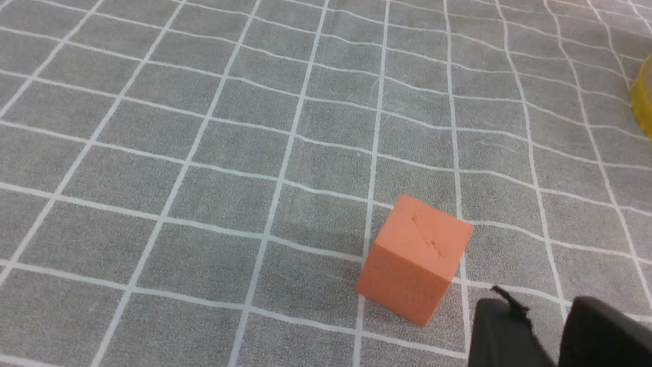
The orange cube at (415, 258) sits 22.5 cm from the camera.
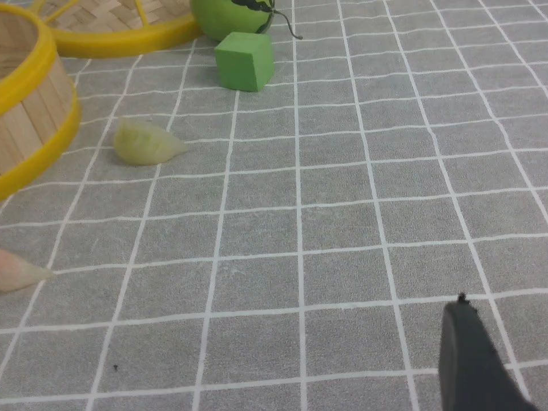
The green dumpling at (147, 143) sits 36.3 cm from the camera.
